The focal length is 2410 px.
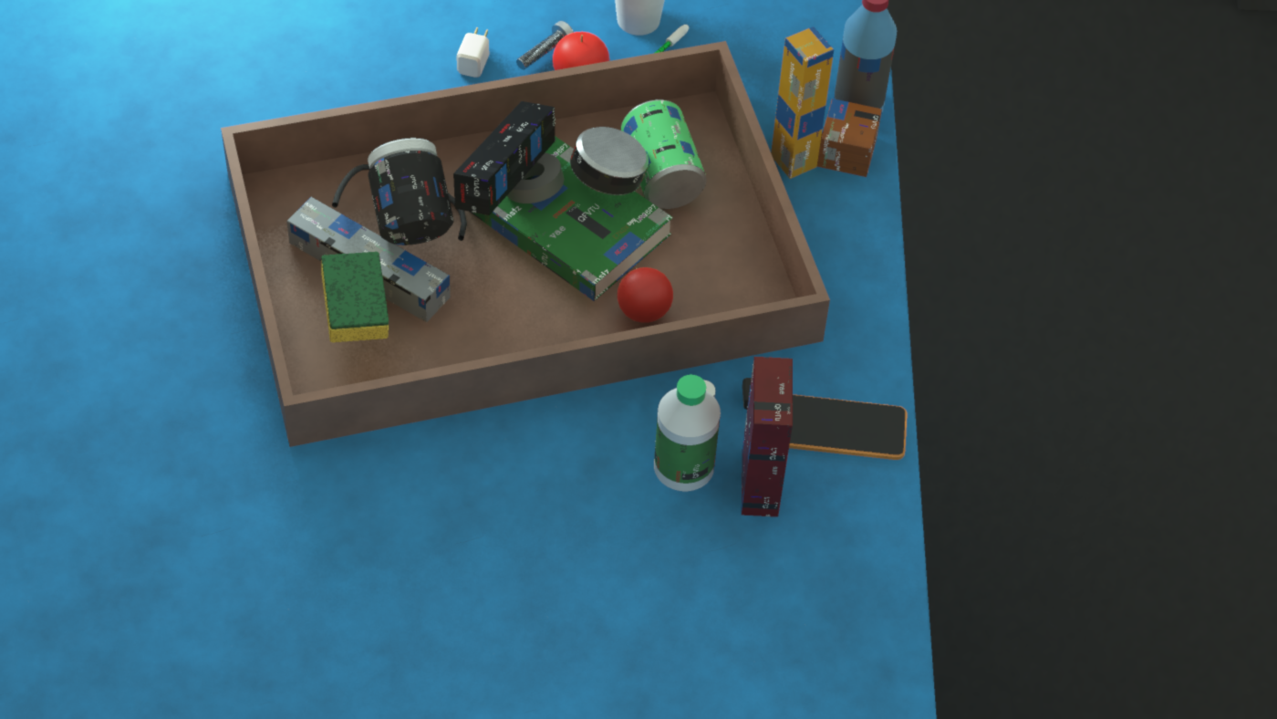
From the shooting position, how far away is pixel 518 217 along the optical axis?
2731 mm

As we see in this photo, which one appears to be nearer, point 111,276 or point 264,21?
point 111,276

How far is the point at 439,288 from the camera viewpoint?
2658 mm

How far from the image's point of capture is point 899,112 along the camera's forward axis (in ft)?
12.19

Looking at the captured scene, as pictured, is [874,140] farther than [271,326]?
Yes

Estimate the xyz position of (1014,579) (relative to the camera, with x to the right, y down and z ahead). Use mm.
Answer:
(503, 294, 3218)

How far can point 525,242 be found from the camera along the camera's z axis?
2725mm

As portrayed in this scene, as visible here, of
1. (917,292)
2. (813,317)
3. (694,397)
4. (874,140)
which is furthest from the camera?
(917,292)

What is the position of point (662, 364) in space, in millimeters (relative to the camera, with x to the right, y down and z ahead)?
(26, 5, 2636)

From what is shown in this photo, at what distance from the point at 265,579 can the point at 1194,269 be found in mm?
1655

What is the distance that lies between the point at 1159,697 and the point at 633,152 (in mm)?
1036

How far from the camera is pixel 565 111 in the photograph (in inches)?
112.46

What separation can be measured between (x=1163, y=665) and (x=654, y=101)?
103.4cm

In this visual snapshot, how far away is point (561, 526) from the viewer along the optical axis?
2524mm

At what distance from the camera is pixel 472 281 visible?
106.74 inches

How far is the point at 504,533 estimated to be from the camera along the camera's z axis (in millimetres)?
2517

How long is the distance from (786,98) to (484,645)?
73.8 centimetres

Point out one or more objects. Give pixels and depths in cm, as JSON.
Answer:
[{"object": "plug", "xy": [674, 37], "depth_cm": 294.0}, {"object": "phone", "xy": [848, 427], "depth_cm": 260.5}]
